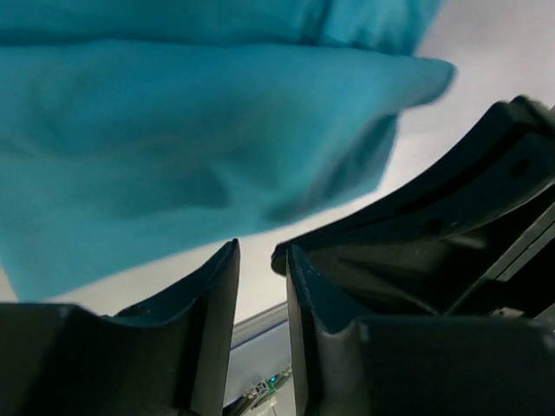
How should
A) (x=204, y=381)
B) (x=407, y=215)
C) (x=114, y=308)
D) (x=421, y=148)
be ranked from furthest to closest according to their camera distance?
(x=421, y=148) → (x=114, y=308) → (x=407, y=215) → (x=204, y=381)

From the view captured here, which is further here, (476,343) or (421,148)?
(421,148)

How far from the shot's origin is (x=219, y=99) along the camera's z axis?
0.122 m

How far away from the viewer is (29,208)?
0.397ft

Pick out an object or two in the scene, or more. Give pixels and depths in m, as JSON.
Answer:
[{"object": "turquoise t-shirt", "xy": [191, 147], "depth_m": 0.135}]

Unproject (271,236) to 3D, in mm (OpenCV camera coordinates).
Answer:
(-4, 21, 276)

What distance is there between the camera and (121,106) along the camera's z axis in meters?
0.105

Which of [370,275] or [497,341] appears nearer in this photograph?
[497,341]

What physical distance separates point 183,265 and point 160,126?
0.139 m

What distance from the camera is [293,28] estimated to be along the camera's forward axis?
129mm

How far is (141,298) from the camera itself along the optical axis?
0.238 meters

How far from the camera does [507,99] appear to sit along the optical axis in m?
0.350

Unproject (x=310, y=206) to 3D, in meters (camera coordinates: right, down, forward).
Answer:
(0.022, -0.002, 0.214)

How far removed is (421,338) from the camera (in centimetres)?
3.2

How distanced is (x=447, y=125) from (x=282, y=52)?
0.244 meters

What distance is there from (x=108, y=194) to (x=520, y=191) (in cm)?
14.3

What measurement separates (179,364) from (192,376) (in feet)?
0.037

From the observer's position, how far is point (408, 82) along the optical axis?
17.1cm
